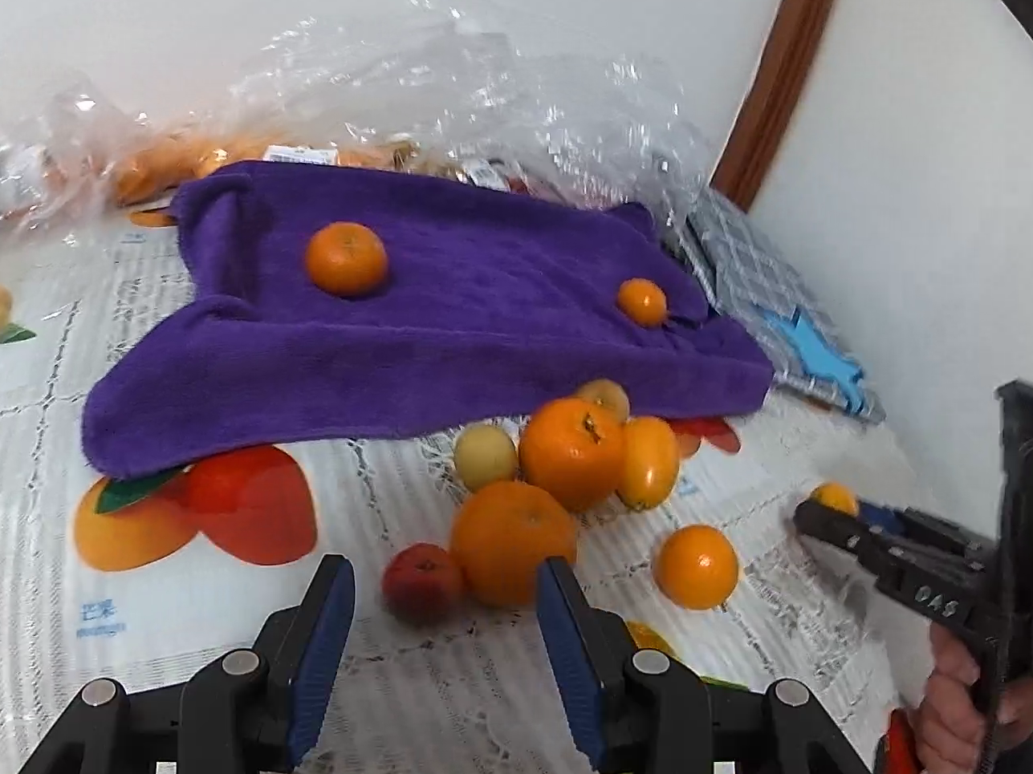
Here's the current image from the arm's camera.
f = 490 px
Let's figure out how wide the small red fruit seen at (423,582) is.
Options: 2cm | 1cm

2cm

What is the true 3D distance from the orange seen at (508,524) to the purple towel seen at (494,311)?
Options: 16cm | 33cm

16cm

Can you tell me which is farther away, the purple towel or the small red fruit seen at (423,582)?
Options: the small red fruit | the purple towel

the purple towel

